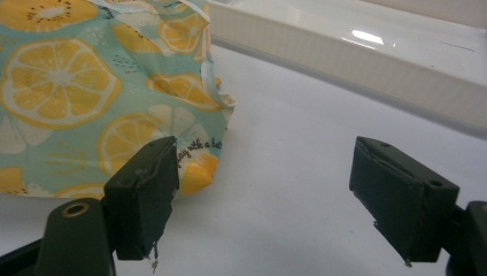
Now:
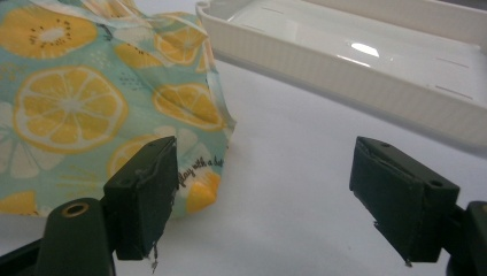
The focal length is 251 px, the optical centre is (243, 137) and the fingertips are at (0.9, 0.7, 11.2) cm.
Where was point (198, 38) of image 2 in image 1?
[203, 25]
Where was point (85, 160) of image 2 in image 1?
[74, 136]
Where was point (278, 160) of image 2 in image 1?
[278, 144]
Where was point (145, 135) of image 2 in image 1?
[138, 113]
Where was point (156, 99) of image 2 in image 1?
[151, 80]
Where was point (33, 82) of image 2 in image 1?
[23, 53]
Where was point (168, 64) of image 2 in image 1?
[166, 52]
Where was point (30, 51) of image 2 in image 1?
[25, 25]
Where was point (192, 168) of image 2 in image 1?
[187, 149]
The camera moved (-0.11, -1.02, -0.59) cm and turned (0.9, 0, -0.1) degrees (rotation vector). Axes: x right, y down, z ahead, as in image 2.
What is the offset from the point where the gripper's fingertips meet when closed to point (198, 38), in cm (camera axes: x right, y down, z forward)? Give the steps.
Match in image 1: (203, 25)
Lens distortion: small
Corrected for the turn = (203, 25) rotated by (-0.9, 0, 0.1) degrees = (203, 30)
Shift in y = 30 - 38 = -8 px, too small to triangulate
Depth ~ 17.8 cm
Right of the camera = (x - centre x) * depth / focal length = (198 - 243) * 17.8 / 251 = -3.2 cm
Down from the camera = (y - centre y) * depth / focal length = (38 - 137) * 17.8 / 251 = -7.0 cm
Offset = (right, down, depth) - fingertips = (-3.2, -7.0, 17.8) - (0.9, 0.7, 11.2) = (-4.1, -7.7, 6.6) cm
Would the fingertips close on that exact spot? no
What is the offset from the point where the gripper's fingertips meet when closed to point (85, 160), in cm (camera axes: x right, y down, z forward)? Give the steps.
Match in image 1: (74, 136)
Lens distortion: small
Corrected for the turn = (74, 136) rotated by (-0.9, 0, 0.1) degrees = (74, 140)
Shift in y = 140 - 160 = -20 px
Pixels from centre = 140 - 137 = 3 px
Depth = (focal length * move down - pixels from centre * move ahead) / shift = (251 * (-1.02) - 3 * (-0.59)) / (-20) = (-256.02 - (-1.77)) / (-20) = -254.25 / (-20) = 12.7 cm
Right of the camera = (x - centre x) * depth / focal length = (85 - 243) * 12.7 / 251 = -8.0 cm
Down from the camera = (y - centre y) * depth / focal length = (160 - 137) * 12.7 / 251 = 1.2 cm
Offset = (right, down, depth) - fingertips = (-8.0, 1.2, 12.7) - (0.9, 0.7, 11.2) = (-8.9, 0.5, 1.5) cm
Would the fingertips close on that exact spot? no
